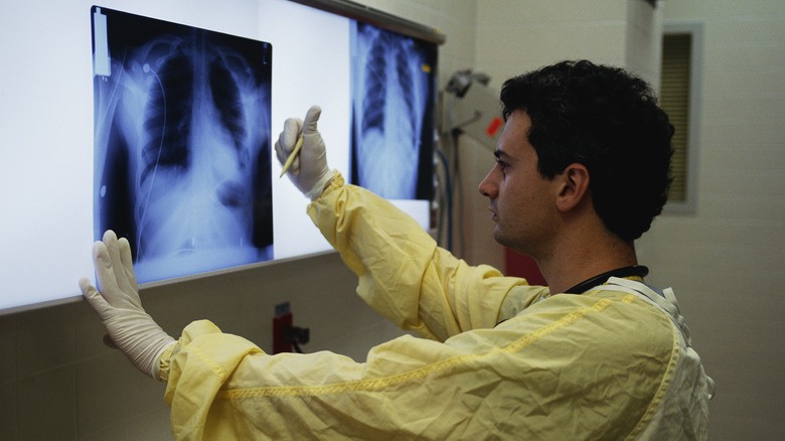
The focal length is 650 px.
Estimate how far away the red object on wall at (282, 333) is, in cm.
159.0
